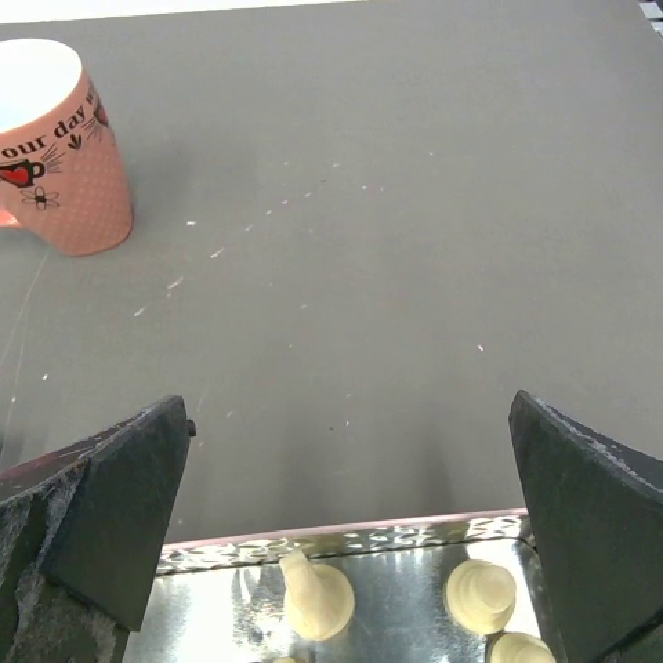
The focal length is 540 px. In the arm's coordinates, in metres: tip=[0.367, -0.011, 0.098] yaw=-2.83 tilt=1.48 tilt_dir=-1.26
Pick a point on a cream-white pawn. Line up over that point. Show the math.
Cream-white pawn: pixel (479, 590)
Where the gripper would land: (363, 504)
Gap right in the picture ≈ 0.038 m
Gap up in the picture ≈ -0.038 m
Picture right, in the arm's axes = (cos(yaw), sin(yaw)) = (cos(-2.83), sin(-2.83)) = (-0.952, -0.307)
Picture up, in the arm's axes = (-sin(yaw), cos(yaw)) = (0.307, -0.952)
Move = gap right × picture right + gap up × picture up = 0.038 × (-0.952, -0.307) + (-0.038) × (0.307, -0.952) = (-0.048, 0.025) m
New position = tip + move = (0.367, -0.011) + (-0.048, 0.025) = (0.319, 0.014) m
Distance to move = √((-0.048)² + 0.025²) = 0.054 m
Lined up before the move (within 0.02 m)? 0.054 ≥ 0.02, so no
